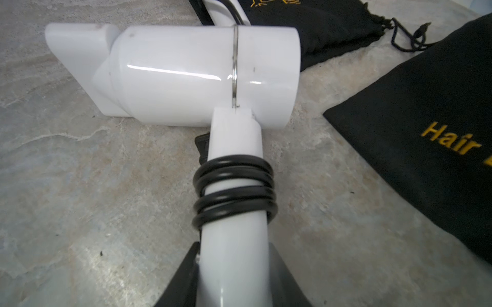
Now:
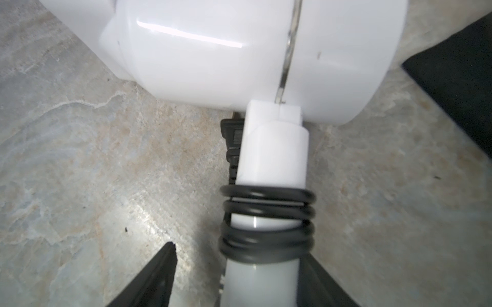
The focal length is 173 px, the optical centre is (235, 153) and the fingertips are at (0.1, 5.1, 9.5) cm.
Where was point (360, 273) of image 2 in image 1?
[307, 272]
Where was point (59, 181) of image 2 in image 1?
[31, 210]
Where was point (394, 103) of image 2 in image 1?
[320, 140]
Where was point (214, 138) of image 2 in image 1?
[188, 166]
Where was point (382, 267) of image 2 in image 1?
[322, 265]
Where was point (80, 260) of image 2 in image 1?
[46, 291]
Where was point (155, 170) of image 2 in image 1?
[134, 195]
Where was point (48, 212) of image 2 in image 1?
[14, 242]
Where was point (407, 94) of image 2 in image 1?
[328, 134]
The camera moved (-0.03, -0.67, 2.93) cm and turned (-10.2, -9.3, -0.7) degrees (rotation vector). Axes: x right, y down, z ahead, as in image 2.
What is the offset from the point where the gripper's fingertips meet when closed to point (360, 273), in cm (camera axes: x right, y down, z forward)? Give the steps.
Same point in image 1: (307, 272)
Lens distortion: small
With the camera's turn undone = (307, 272) rotated by (10.2, 9.3, 0.7) degrees = (332, 239)
Parallax in y = 239 - 273 = -34 px
Pixels from centre = 239 - 153 = 86 px
Depth = (focal length · move down - pixels from centre · move ahead) / parallax = (173 · (-0.67) - 86 · 2.93) / (-34) = (-115.91 - 251.98) / (-34) = -367.89 / (-34) = 10.8 cm
Right of the camera ≈ 7.9 cm
Down from the camera ≈ 7.0 cm
From the fingertips = (right, down, depth) - fingertips = (7.9, 7.0, 10.8) - (0.1, 5.1, 9.5) = (7.8, 1.9, 1.3) cm
Between the fingers? no
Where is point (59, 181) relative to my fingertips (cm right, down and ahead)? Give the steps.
Same point in image 1: (31, 210)
Lens distortion: small
With the camera's turn undone = (31, 210) rotated by (10.2, 9.3, 0.7) degrees = (93, 170)
Parallax in x = 93 - 59 = 34 px
Pixels from centre = 93 - 235 = -142 px
Depth = (focal length · move right - pixels from centre · move ahead) / parallax = (173 · (-0.03) - (-142) · 2.93) / 34 = (-5.19 - (-416.06)) / 34 = 410.87 / 34 = 12.1 cm
Right of the camera ≈ -12.3 cm
Down from the camera ≈ 1.8 cm
From the fingertips = (right, down, depth) - fingertips = (-12.3, 1.8, 12.1) - (0.1, 5.1, 9.5) = (-12.4, -3.3, 2.6) cm
Between the fingers? no
